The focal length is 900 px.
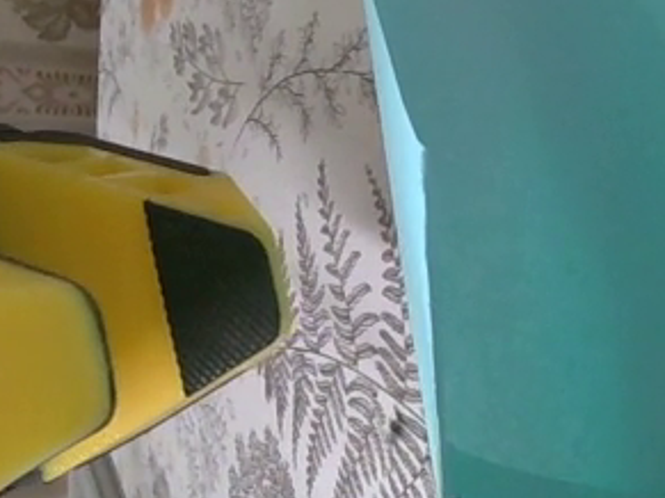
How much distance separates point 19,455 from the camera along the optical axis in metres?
0.097

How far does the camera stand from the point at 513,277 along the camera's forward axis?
134mm

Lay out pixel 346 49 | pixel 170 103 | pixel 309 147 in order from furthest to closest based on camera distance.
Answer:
pixel 170 103, pixel 309 147, pixel 346 49

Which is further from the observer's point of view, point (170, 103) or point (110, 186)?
point (170, 103)

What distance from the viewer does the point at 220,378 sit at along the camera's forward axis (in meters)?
0.132

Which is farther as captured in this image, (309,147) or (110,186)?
(309,147)

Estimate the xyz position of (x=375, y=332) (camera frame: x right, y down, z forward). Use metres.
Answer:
(0.011, 0.019, 0.211)

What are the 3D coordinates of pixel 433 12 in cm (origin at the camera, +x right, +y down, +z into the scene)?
(1.7, -4.1, 15.1)

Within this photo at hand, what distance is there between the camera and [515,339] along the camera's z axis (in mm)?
131

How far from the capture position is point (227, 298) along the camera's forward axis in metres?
0.129

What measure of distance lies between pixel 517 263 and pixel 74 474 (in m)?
0.607

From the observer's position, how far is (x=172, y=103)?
397mm

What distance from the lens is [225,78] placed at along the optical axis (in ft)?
1.056

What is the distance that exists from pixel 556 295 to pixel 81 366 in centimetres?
6.8

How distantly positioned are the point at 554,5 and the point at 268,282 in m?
0.062

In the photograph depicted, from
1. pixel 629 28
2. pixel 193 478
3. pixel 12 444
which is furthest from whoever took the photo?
pixel 193 478

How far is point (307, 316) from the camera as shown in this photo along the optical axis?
0.251 meters

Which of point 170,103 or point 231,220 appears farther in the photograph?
point 170,103

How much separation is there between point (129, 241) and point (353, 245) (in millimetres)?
93

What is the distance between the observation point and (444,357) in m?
0.131

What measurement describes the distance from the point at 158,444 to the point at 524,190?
336 millimetres

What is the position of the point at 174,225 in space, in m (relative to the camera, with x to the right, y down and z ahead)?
(-0.022, -0.004, 0.131)

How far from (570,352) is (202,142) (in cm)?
24.6
